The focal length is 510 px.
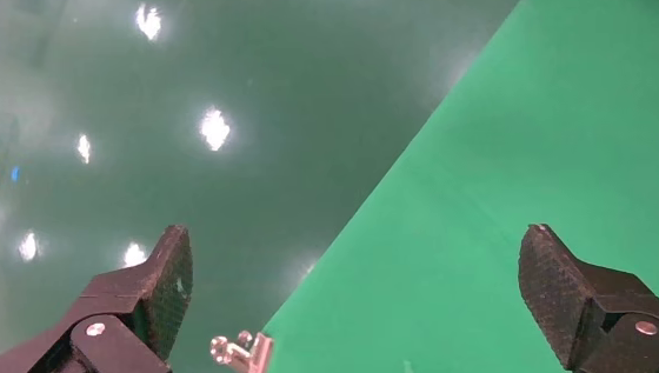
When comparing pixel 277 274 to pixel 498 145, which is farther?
pixel 277 274

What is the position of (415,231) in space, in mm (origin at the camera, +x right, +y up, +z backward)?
(62, -33, -370)

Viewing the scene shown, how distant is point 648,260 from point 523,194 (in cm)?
7.8

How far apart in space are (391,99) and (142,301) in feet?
1.030

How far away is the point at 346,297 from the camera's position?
0.408 m

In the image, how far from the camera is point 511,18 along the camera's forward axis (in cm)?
33.2

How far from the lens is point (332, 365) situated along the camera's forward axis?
41.3cm

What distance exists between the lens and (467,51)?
1.179 feet

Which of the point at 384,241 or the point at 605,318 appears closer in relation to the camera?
the point at 605,318

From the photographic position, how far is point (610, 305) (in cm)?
11.2

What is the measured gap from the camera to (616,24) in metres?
0.294

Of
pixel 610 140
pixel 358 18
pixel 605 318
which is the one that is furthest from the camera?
pixel 358 18

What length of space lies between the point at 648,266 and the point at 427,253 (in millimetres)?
135

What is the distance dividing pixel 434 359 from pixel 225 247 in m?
0.260

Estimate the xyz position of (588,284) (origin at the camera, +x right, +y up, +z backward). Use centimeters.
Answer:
(6.2, -2.3, -12.1)

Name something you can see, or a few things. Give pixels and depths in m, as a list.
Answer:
- metal clip (241, 366): 0.487 m

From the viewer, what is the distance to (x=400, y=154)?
389 millimetres

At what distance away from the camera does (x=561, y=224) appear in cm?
30.7
